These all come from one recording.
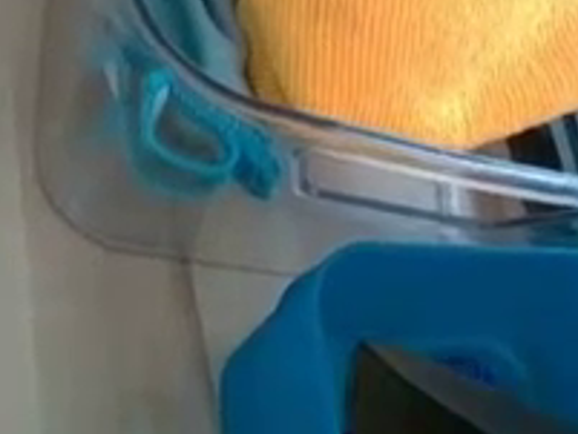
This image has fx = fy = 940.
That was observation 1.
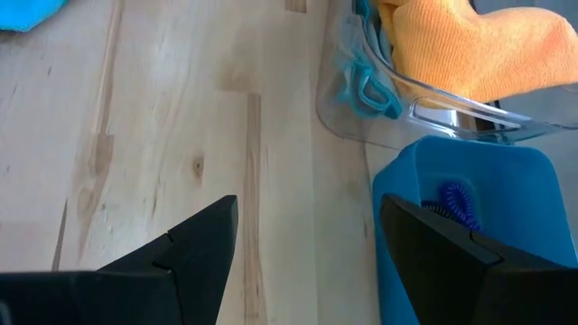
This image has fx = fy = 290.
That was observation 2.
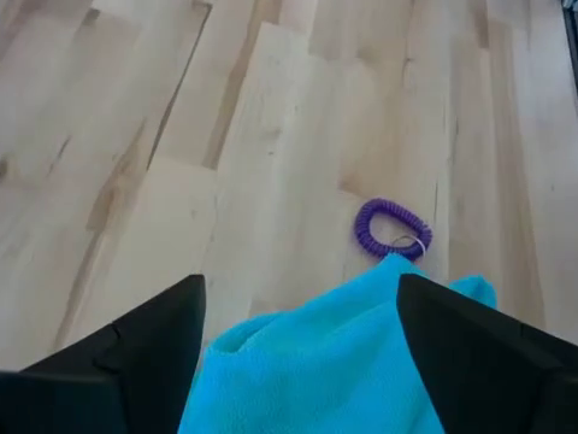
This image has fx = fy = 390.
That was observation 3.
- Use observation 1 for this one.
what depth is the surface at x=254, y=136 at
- Depth: 8.2 inches.
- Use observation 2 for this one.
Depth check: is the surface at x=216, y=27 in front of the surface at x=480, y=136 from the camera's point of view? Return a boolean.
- False
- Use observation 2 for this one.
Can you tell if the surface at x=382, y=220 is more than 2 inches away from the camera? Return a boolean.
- True
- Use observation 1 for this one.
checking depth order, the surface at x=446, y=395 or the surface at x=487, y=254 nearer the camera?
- Should be the surface at x=446, y=395.
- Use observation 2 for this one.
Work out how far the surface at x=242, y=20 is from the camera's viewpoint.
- Roughly 10.7 inches from the viewpoint.
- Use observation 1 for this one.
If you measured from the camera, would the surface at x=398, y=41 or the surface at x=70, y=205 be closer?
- That's the surface at x=398, y=41.
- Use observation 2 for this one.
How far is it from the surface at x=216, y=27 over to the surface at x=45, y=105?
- About 5.7 inches apart.
